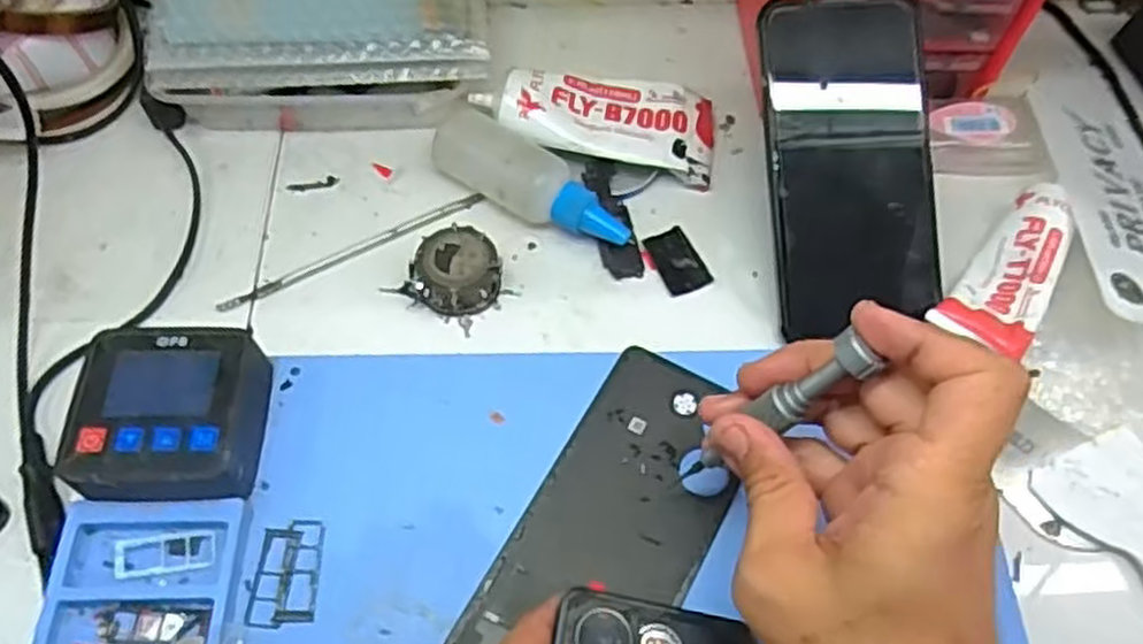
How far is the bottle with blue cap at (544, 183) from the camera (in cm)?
43.2
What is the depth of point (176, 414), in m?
0.342
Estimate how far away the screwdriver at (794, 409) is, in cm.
32.4
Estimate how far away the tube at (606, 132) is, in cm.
45.7
